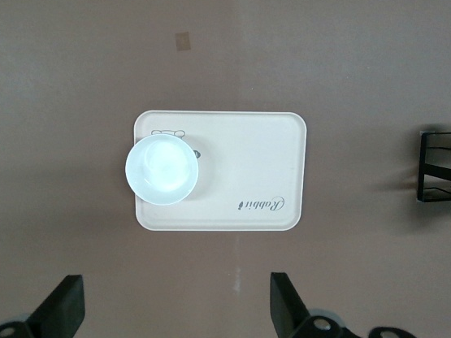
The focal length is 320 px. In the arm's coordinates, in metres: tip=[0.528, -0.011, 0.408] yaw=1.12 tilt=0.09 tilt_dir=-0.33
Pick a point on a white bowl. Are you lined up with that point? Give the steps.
White bowl: at (162, 172)
Going straight down, the gripper lands at: (189, 157)
Error right in the picture ≈ -0.049 m
Error up in the picture ≈ -0.028 m
Picture right, in the arm's axes = (cos(yaw), sin(yaw)) = (cos(1.12), sin(1.12)) = (0.436, 0.900)
Picture up, in the arm's axes = (-sin(yaw), cos(yaw)) = (-0.900, 0.436)
Move = error right * picture right + error up * picture up = -0.049 * (0.436, 0.900) + (-0.028) * (-0.900, 0.436) = (0.004, -0.056) m
New position = tip + move = (0.528, -0.011) + (0.004, -0.056) = (0.532, -0.067) m
Distance to move = sqrt(0.004^2 + (-0.056)^2) = 0.056 m
Lined up (within 0.02 m)? 0.056 >= 0.02, so no
